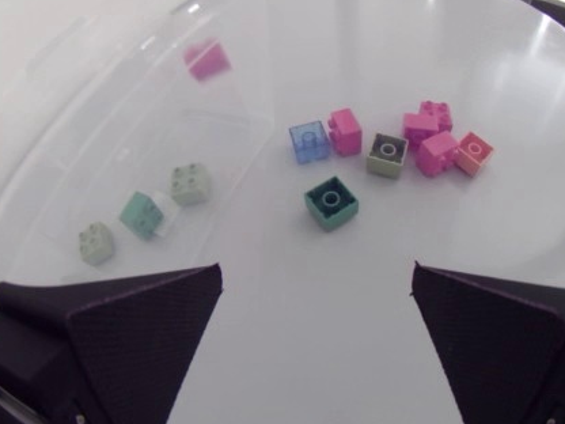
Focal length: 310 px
| the blue brick at (310, 140) distance from viewpoint | 0.272 metres |
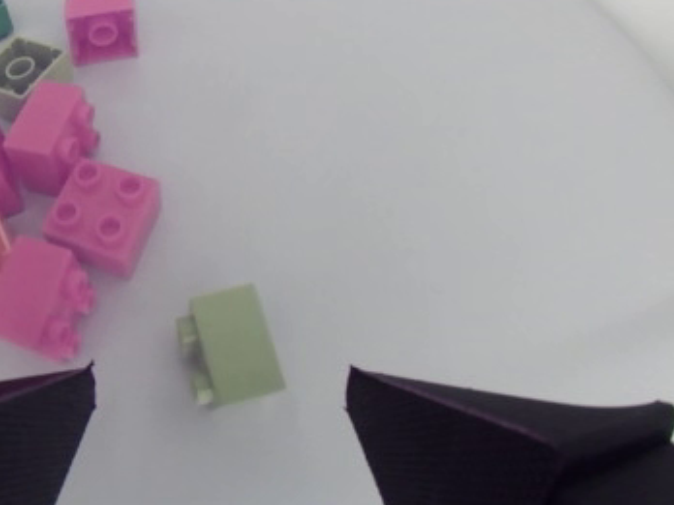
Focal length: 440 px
| the light-green brick at (235, 343) distance from viewpoint | 0.114 metres |
